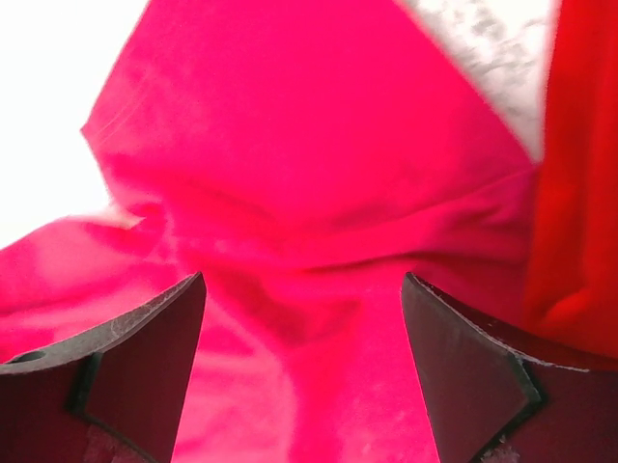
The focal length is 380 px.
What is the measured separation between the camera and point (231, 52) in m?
0.183

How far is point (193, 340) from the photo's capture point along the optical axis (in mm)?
136

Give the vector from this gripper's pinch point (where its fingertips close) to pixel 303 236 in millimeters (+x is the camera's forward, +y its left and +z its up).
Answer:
(35, 0, 19)

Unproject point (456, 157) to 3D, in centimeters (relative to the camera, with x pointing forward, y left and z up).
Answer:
(14.8, -5.9, 2.9)

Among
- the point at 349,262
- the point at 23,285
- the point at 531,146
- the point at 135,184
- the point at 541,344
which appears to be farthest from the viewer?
the point at 23,285

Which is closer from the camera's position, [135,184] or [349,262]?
[349,262]

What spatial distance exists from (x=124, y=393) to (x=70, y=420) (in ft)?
0.062

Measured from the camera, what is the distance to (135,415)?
0.090 metres

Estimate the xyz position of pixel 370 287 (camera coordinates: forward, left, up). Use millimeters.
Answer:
(175, -29, -26)

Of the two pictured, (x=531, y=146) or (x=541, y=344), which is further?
(x=531, y=146)

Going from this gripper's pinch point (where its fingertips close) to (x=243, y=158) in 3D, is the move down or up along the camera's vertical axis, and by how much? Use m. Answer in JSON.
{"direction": "up", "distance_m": 0.058}

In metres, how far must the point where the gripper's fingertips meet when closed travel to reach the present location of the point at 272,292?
0.051

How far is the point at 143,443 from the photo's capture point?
94 mm

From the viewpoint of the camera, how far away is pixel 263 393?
21.4 centimetres

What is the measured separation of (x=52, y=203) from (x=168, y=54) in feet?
0.527

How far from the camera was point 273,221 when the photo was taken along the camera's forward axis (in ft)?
0.621

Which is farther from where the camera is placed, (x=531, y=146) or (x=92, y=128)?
(x=92, y=128)

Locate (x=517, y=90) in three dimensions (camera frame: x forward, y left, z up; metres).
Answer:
(0.138, -0.078, 0.053)

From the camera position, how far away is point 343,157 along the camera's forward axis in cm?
16.7

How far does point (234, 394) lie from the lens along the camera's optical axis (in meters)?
0.225

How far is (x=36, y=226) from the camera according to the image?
11.69 inches

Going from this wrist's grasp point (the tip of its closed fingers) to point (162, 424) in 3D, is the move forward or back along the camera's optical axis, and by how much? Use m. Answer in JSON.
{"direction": "back", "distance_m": 0.043}

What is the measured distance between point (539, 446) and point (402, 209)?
0.107 m

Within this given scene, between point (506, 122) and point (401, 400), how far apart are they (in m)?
0.131

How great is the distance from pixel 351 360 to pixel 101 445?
0.426ft

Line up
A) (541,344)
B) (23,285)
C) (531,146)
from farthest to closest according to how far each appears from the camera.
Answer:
(23,285) > (531,146) > (541,344)
